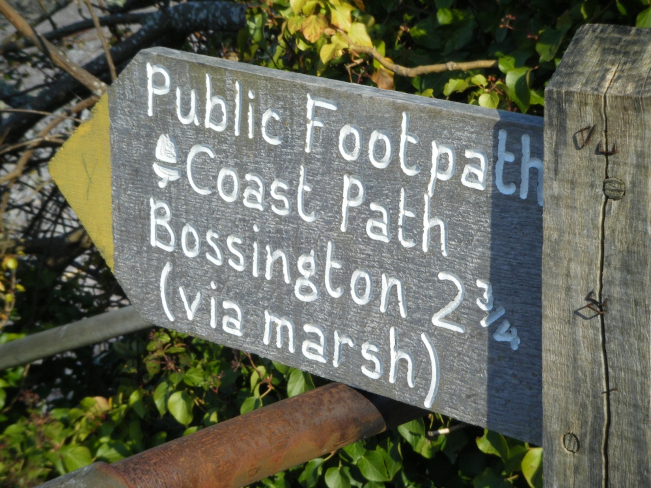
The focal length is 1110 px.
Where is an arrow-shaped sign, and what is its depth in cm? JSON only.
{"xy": [323, 228], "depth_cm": 92.9}
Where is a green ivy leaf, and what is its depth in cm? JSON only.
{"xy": [519, 87], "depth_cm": 111.9}
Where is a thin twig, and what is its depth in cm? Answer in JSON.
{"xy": [418, 68], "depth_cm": 121.9}
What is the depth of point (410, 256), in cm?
89.0
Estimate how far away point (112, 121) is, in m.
1.046
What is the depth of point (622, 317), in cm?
77.0
